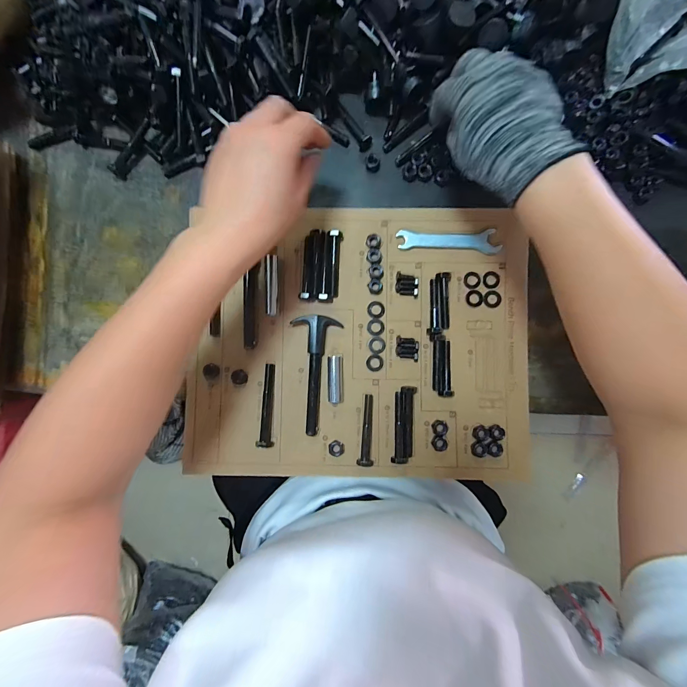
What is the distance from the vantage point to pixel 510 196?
0.26 m

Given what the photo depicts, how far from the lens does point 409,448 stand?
35.3 cm

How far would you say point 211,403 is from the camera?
1.206 ft

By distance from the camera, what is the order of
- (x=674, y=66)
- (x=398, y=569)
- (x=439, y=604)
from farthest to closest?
1. (x=674, y=66)
2. (x=398, y=569)
3. (x=439, y=604)

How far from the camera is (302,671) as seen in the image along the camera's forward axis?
0.19 m

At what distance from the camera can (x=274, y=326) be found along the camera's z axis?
37.4cm

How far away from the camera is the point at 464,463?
35.7 cm

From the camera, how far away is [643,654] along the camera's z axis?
168 mm

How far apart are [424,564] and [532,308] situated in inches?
11.10

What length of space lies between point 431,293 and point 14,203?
1.581 ft

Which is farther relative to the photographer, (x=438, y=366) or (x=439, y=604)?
(x=438, y=366)

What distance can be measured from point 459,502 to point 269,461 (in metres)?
0.24

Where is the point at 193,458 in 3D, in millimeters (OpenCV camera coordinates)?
(-165, 127, 363)

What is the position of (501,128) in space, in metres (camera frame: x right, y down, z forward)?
(0.122, -0.166, 0.254)

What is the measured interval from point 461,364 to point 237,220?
0.882 feet

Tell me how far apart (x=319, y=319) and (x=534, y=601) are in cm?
28.0

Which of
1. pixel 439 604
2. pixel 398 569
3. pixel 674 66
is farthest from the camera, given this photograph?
pixel 674 66

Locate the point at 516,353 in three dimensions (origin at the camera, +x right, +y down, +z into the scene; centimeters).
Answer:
(19.1, 1.1, 36.3)

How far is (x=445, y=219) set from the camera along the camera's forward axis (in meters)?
0.37

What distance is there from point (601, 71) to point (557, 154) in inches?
8.96

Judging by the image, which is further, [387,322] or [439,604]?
[387,322]

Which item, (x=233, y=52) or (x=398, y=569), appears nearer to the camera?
(x=398, y=569)

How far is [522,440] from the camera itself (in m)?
0.36
